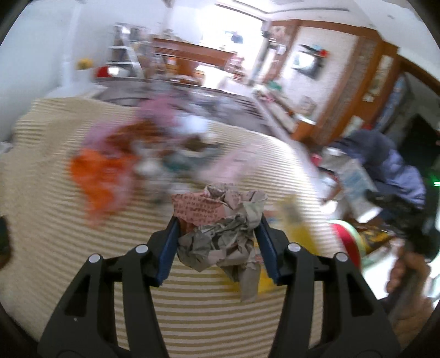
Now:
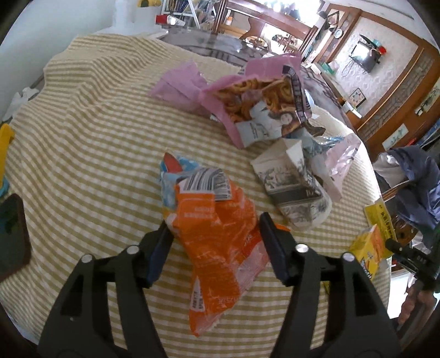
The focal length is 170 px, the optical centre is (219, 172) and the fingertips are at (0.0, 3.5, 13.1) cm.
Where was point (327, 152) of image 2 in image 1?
[212, 162]
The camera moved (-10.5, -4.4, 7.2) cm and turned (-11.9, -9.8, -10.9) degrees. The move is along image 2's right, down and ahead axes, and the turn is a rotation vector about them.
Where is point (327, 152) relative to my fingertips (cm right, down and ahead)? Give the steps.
Same point in image 1: (212, 162)
Lens distortion: too large to triangulate
Estimated depth: about 20.7 cm
Right of the camera: about 15.6 cm
Down from the camera: about -2.9 cm
From the fingertips = (right, down, depth) - fingertips = (15.6, -2.9, 20.7) - (0.0, 3.5, 13.1) = (15.6, -6.4, 7.6) cm
Would closing now pinch that exact spot? no
